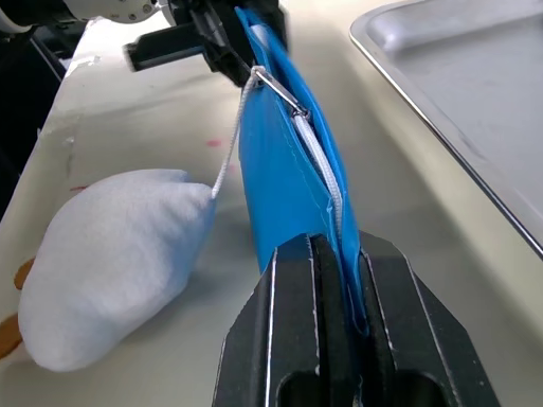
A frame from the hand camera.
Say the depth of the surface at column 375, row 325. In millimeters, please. about 63 mm
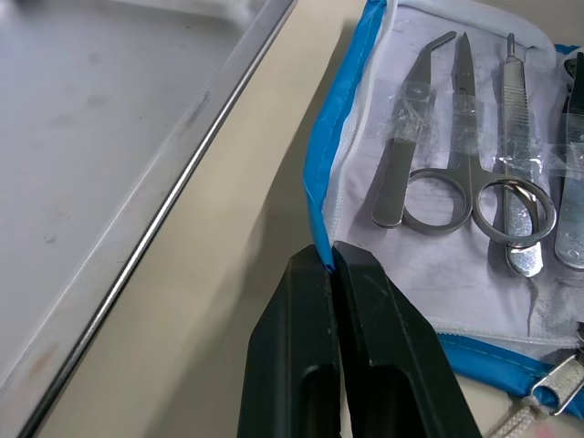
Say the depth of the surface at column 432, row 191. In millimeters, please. about 120 mm
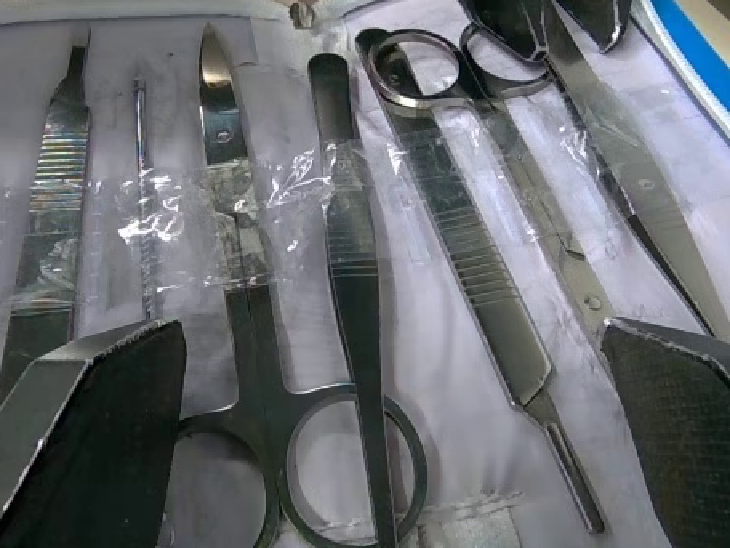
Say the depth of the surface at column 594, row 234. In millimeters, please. about 122 mm
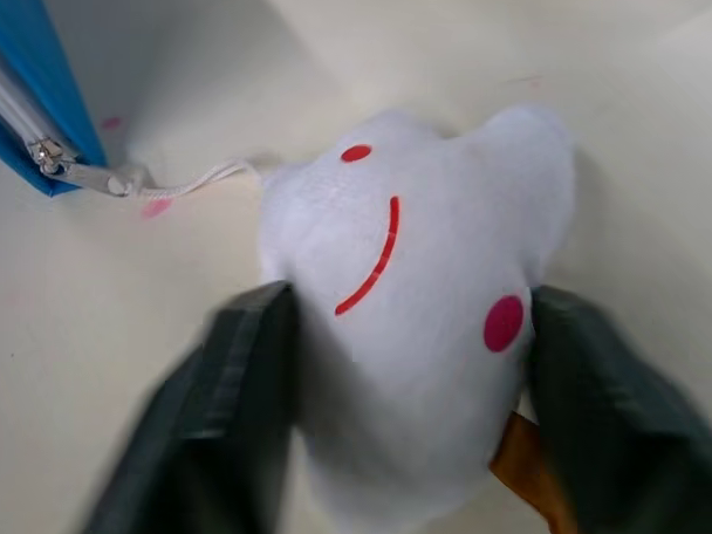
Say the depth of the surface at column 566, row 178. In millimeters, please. about 111 mm
